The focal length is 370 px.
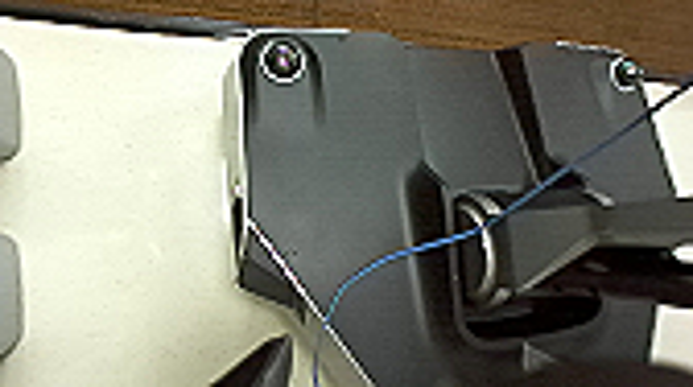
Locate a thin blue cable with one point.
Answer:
(431, 244)

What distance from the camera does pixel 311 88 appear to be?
0.464 meters

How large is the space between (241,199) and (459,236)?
0.246 m

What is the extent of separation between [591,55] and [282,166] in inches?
21.08

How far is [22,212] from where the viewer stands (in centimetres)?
58.0

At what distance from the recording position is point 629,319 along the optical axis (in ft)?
1.731

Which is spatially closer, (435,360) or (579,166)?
(435,360)

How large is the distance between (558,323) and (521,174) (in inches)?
8.14

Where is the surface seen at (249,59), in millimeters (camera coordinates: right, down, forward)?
(-116, -162, 450)

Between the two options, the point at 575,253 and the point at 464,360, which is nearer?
the point at 575,253

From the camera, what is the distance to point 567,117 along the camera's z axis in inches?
22.15

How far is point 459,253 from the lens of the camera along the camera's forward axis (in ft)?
1.331

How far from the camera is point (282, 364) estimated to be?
108 millimetres

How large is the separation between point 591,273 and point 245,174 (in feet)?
1.152

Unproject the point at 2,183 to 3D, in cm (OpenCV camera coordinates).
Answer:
(-52.5, -1.6, 57.0)

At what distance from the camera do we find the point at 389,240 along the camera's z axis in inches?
17.16

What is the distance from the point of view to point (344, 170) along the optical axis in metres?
0.450

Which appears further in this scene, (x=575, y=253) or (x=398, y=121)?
(x=398, y=121)
